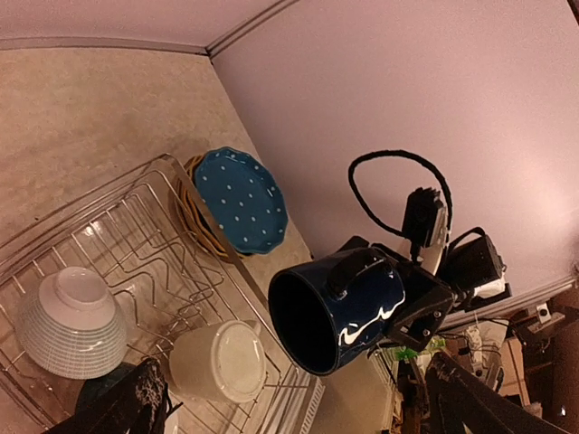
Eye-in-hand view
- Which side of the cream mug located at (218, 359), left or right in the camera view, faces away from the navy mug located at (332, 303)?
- Left.
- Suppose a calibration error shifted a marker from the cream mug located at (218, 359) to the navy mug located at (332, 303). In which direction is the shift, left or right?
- Right.
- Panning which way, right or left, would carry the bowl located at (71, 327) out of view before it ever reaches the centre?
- Right.
